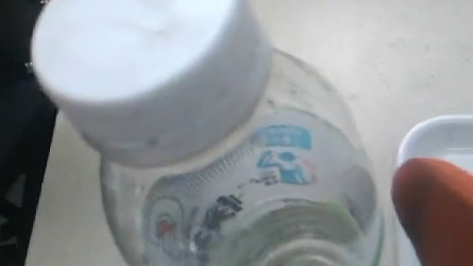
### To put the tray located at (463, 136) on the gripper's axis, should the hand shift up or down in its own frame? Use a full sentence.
In the tool frame, pointing straight at the tray located at (463, 136) requires the gripper to move down.

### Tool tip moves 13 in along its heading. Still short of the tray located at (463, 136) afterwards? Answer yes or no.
No

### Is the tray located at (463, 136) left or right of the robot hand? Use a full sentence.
For alignment with the tray located at (463, 136), the direction of travel is right.

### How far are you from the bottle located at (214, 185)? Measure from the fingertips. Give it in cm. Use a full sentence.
The gap from the gripper tips to the bottle located at (214, 185) is around 2.2 cm.

